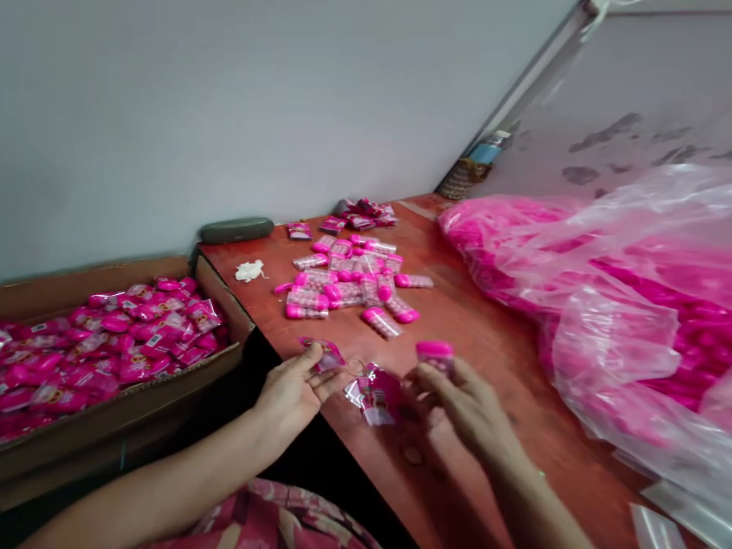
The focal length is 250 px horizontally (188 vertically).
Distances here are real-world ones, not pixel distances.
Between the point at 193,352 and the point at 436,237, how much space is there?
0.680 metres

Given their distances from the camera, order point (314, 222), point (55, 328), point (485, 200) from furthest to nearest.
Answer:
point (485, 200) > point (314, 222) > point (55, 328)

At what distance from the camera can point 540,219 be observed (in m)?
0.695

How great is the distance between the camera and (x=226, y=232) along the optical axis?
1.479 ft

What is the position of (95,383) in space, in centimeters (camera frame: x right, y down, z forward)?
(-40.4, 22.6, 27.9)

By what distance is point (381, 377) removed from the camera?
37.9cm

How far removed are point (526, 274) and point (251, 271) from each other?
1.578ft

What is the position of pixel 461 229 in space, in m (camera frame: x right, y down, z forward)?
(0.199, -0.133, 0.651)

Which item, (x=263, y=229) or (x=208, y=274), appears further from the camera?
(x=263, y=229)

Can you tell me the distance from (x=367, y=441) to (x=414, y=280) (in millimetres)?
361

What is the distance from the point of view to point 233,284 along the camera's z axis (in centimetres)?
41.7

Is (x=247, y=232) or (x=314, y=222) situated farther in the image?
(x=314, y=222)

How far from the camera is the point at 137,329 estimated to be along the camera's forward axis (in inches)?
13.20

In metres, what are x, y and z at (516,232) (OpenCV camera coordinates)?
(0.249, -0.099, 0.541)

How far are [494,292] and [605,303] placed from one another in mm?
143

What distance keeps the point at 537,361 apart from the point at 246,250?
579mm

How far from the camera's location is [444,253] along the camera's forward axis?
69.6 centimetres

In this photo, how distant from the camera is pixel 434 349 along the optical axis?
34.6 cm

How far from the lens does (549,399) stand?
1.528ft

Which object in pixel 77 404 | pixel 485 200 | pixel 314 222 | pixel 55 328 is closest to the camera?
pixel 77 404

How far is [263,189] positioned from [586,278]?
1088 mm

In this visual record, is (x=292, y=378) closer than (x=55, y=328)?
Yes

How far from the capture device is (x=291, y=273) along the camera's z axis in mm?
476
